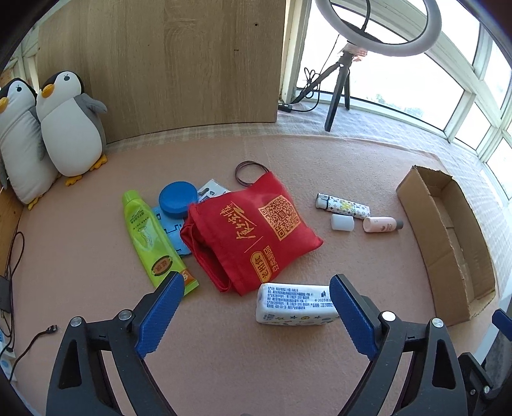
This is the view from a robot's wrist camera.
The estimated width of the red pouch at (244,236) is 11.0 cm.
Between the round blue lid at (175,198) and the red pouch at (244,236), the greater distance from the camera belongs to the round blue lid.
